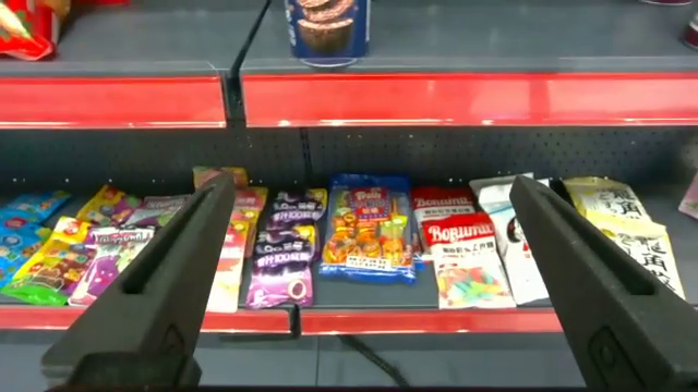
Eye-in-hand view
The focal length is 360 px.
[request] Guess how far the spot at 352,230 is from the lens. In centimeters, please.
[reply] Approximately 65.0 cm
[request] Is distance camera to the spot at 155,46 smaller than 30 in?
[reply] Yes
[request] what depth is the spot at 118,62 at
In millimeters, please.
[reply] Approximately 298 mm
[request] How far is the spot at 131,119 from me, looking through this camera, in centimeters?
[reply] Approximately 29.5 cm
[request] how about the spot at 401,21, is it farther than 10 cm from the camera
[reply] Yes
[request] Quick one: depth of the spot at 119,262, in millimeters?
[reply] Approximately 622 mm
